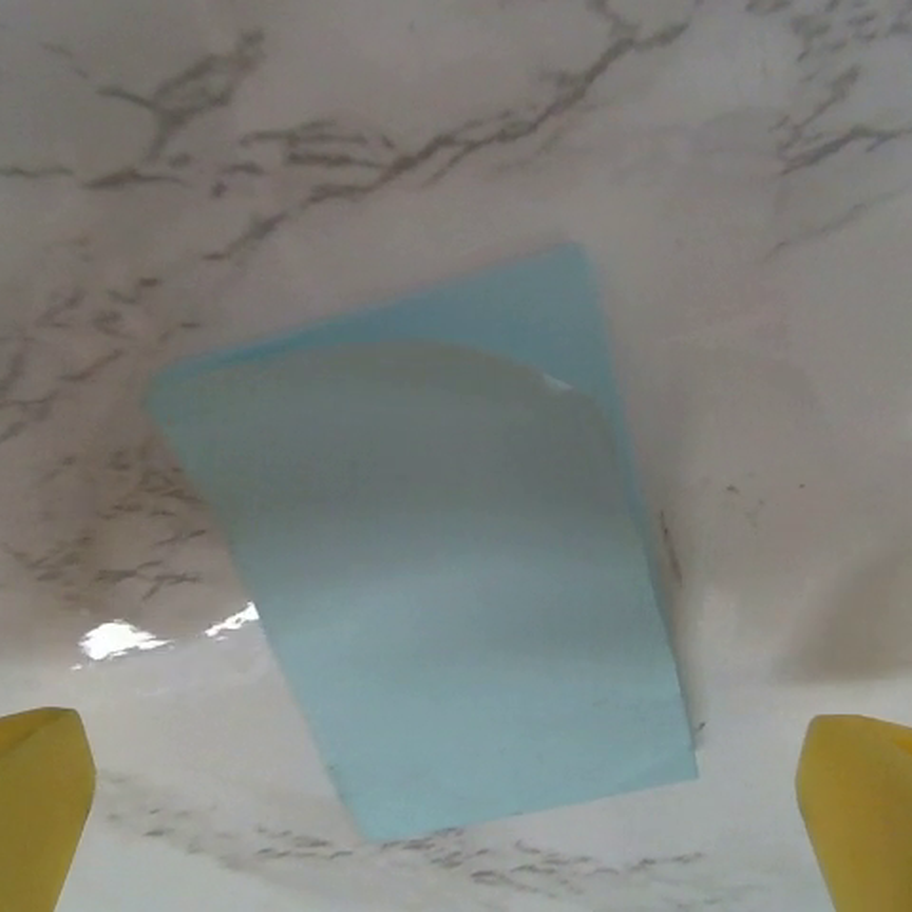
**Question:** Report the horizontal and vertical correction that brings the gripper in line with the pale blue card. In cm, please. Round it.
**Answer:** left: 0 cm, up: 1 cm

